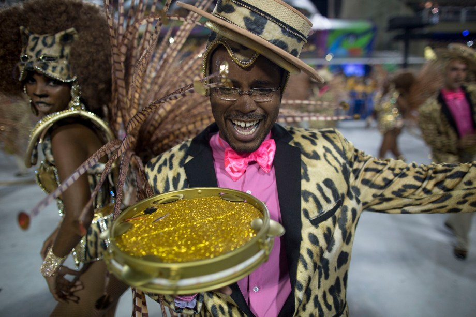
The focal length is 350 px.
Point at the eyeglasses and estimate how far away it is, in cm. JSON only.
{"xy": [252, 93], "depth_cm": 71.6}
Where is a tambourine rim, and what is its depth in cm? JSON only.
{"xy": [194, 266], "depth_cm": 46.0}
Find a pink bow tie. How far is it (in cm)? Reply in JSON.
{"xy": [244, 159], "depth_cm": 78.6}
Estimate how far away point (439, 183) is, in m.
0.78
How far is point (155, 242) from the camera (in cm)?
53.9
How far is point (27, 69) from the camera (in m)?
0.82
